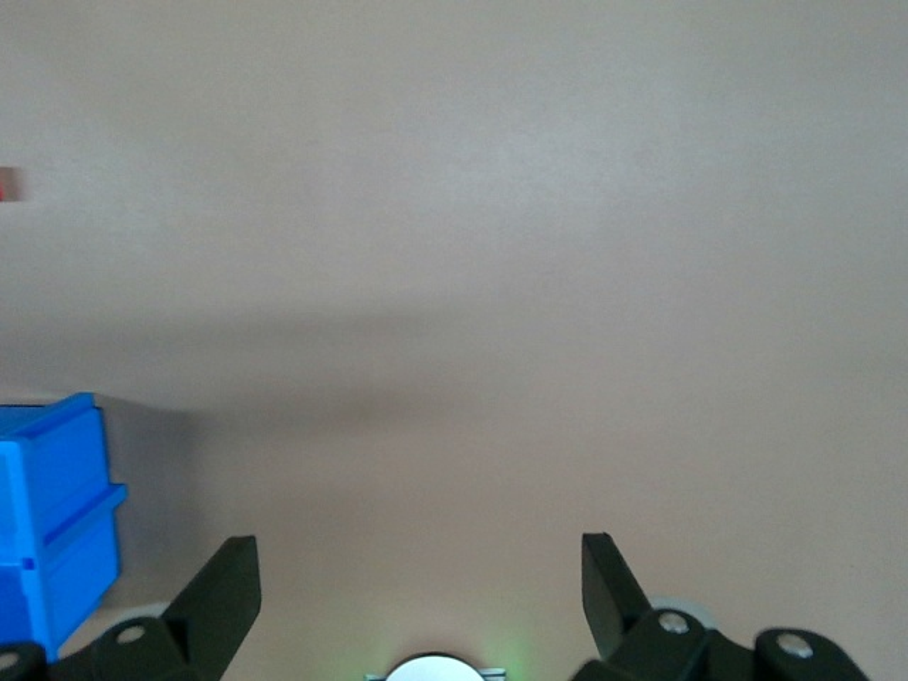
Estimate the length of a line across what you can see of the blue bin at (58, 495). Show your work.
Real size ≈ 25.2 cm
Edges: (63, 400), (63, 643)
Apparent size = 643 − 400 = 243 px
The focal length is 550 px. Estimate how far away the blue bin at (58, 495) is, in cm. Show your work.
Distance = focal length × real size / apparent size = 550 × 25.2 / 243 = 57.0 cm
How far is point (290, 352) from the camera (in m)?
0.637
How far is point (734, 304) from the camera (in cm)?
62.8
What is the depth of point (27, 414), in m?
0.591
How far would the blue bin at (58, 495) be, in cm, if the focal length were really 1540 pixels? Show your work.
Distance = focal length × real size / apparent size = 1540 × 25.2 / 243 = 159.7 cm
